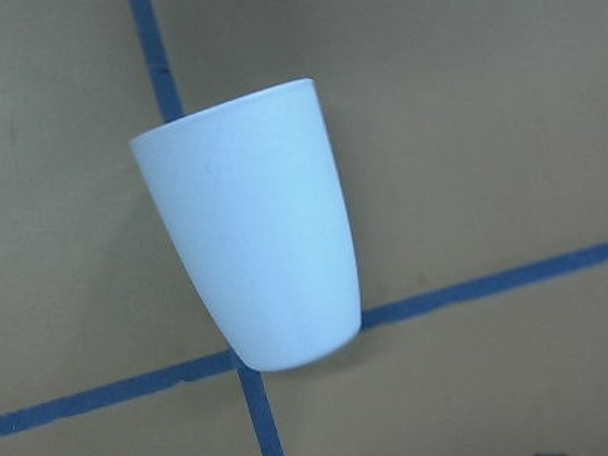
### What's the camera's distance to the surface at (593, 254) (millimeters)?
344 mm

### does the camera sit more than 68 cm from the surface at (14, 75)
no

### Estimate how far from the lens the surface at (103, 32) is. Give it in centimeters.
32.2 cm

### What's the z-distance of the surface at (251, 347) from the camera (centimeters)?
28.6 cm

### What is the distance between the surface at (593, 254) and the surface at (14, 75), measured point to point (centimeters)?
29.0 cm

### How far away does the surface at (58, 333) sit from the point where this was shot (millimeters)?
322 mm

